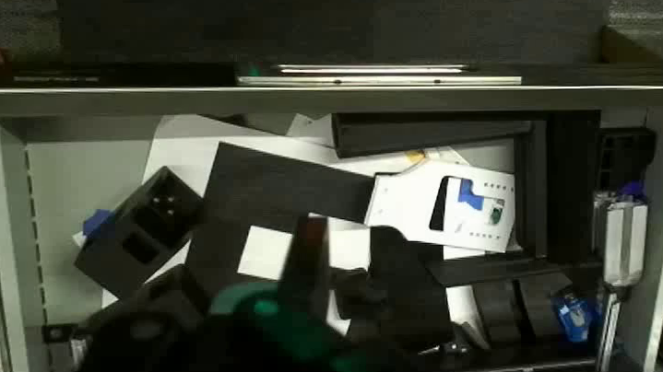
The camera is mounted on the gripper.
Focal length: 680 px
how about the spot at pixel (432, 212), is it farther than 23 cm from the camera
yes
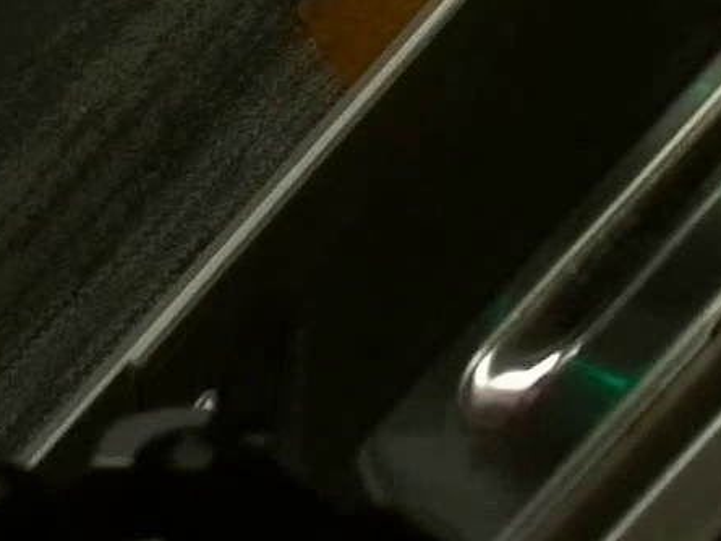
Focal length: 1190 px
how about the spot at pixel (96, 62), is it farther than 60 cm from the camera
yes
